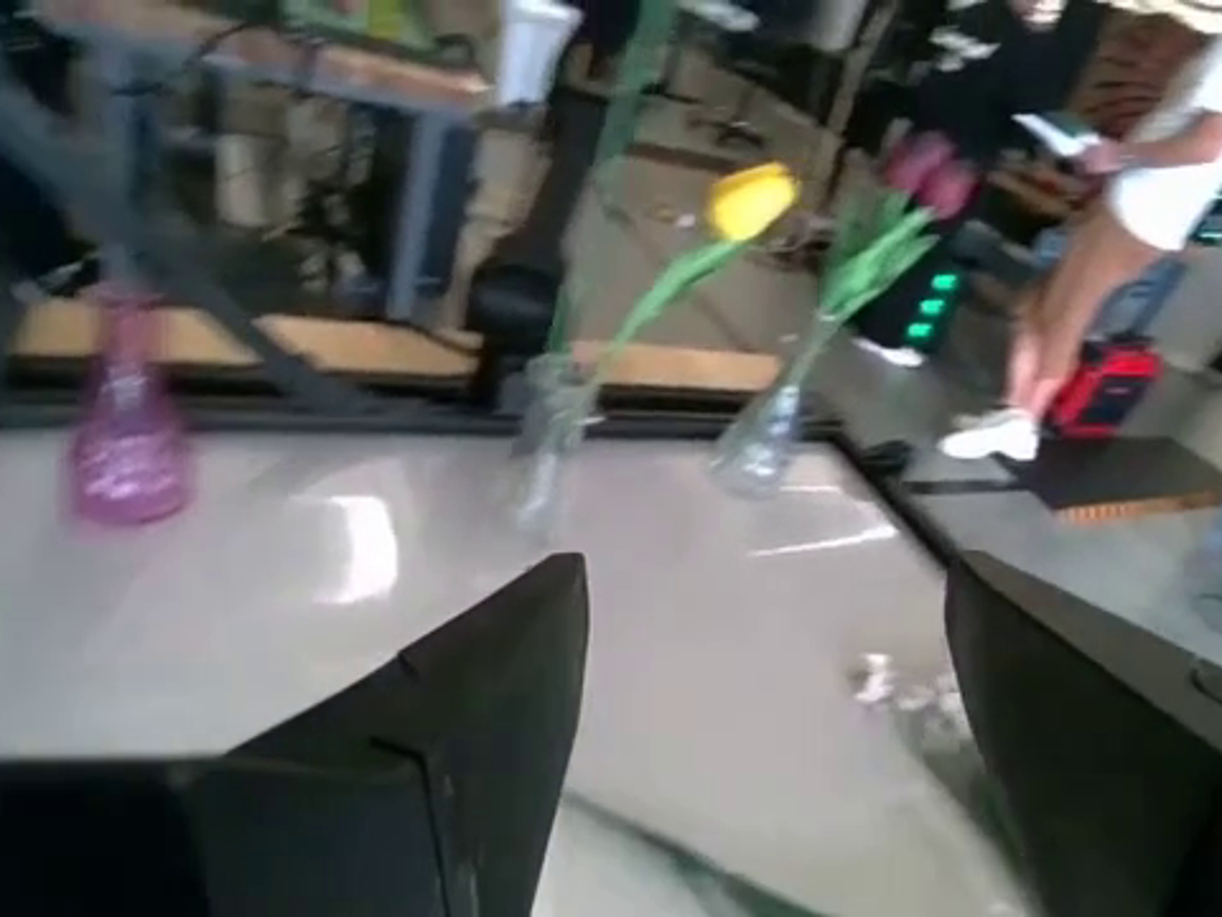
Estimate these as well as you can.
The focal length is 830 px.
Which direction, right or left, would you tug the pink vase @ (131, 449) to get it farther from the middle of the image? left
If a gradient fades the image to black at its top edge, which of the bloom @ (754, 194) or the pink vase @ (131, 449) would be dimmed more? the bloom
If you stood in front of the camera facing into its lens, which hand would be on the side of the pink vase @ (131, 449): left or right? right
Which of the dark red tulip @ (925, 151) or the pink vase @ (131, 449) would a wiper moving downward from the image's top border reach sooner? the dark red tulip
With x increasing rightward, is the step dx from the dark red tulip @ (925, 151) to the image centre positive? no
